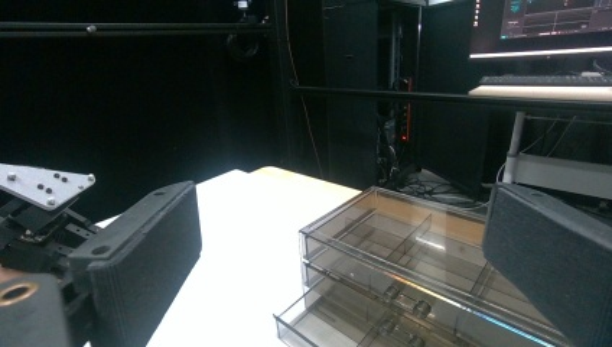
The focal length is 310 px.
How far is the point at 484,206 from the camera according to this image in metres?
1.714

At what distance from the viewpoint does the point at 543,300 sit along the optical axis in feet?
0.246

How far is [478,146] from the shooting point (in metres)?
1.662

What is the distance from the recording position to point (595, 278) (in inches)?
2.47

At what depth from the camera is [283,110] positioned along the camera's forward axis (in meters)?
1.500

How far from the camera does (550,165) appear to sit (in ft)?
4.643

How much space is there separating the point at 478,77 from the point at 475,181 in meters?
0.552

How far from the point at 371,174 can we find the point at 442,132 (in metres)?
0.551

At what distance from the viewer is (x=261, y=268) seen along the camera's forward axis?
0.411 metres

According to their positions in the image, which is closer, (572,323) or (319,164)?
(572,323)

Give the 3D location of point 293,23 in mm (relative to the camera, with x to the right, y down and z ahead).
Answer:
(-59, -729, 1529)

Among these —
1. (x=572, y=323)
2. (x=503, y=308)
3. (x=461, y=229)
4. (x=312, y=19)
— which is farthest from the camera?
(x=312, y=19)

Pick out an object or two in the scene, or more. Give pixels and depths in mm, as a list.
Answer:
- box [404,253]: 304 mm

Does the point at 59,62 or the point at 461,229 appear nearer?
the point at 461,229

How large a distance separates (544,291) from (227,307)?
33.5 centimetres

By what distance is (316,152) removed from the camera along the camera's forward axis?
1843 millimetres

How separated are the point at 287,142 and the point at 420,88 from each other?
3.316 feet

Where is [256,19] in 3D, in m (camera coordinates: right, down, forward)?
(-0.218, -0.675, 1.373)
